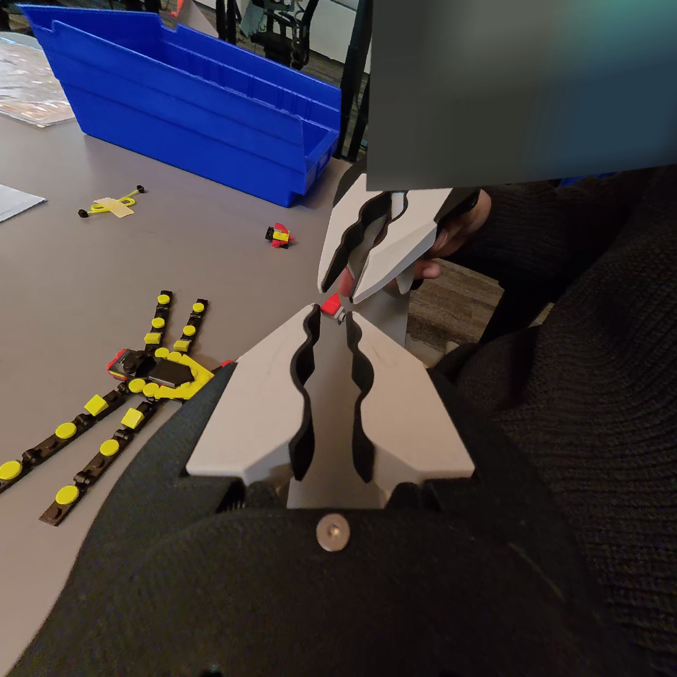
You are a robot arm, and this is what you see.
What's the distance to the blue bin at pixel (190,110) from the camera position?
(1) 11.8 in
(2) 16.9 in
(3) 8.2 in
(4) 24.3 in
1
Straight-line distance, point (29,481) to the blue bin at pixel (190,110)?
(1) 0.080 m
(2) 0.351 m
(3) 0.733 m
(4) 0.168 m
2
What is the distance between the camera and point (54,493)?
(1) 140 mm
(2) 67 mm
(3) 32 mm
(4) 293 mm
1
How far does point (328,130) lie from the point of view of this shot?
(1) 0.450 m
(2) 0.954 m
1
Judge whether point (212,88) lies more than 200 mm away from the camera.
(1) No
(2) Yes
2
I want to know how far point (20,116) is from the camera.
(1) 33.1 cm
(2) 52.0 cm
1
